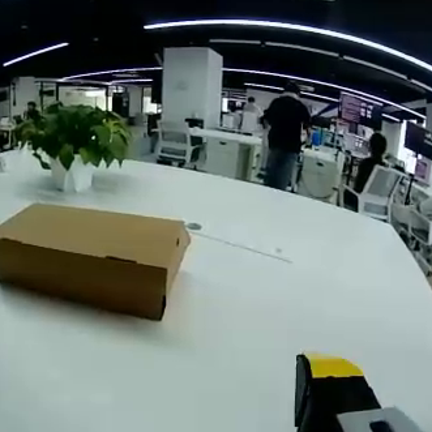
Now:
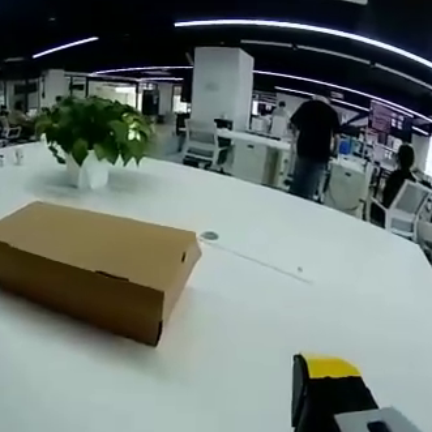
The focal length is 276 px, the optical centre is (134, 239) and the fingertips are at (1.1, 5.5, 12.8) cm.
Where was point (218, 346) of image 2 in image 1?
[214, 319]
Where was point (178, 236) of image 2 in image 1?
[170, 225]
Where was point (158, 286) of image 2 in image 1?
[162, 264]
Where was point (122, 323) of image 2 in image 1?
[126, 302]
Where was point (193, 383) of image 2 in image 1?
[195, 354]
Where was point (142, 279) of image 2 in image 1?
[146, 261]
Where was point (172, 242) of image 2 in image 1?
[166, 230]
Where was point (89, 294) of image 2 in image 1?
[94, 279]
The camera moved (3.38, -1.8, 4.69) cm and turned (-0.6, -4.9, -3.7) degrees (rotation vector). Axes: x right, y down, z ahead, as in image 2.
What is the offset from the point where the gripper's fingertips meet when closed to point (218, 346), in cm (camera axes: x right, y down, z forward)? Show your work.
Same point in image 1: (214, 319)
Lens distortion: too large to triangulate
Depth by eye ~ 31.8 cm
Right of the camera ~ 10.7 cm
Down from the camera ~ 13.5 cm
Offset = (right, down, depth) - fingertips = (10.7, 13.5, 31.8) - (1.1, 5.5, 12.8) = (9.6, 8.0, 19.0) cm
Between the fingers? no
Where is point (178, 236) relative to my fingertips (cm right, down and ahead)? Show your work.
Same point in image 1: (170, 225)
Lens distortion: small
Corrected for the turn = (170, 225) rotated by (0.6, 4.9, 3.7) degrees = (195, 225)
Shift in x = 195 - 178 = 17 px
Pixels from centre = 195 - 134 = 61 px
Depth = (focal length * move right - pixels from centre * move ahead) / shift = (276 * 3.38 - 61 * 4.69) / 17 = (932.88 - 286.09) / 17 = 646.79 / 17 = 38.0 cm
Right of the camera = (x - centre x) * depth / focal length = (178 - 134) * 38.0 / 276 = 6.1 cm
Down from the camera = (y - centre y) * depth / focal length = (236 - 239) * 38.0 / 276 = -0.4 cm
Offset = (right, down, depth) - fingertips = (6.1, -0.4, 38.0) - (1.1, 5.5, 12.8) = (5.0, -5.9, 25.2) cm
Between the fingers? no
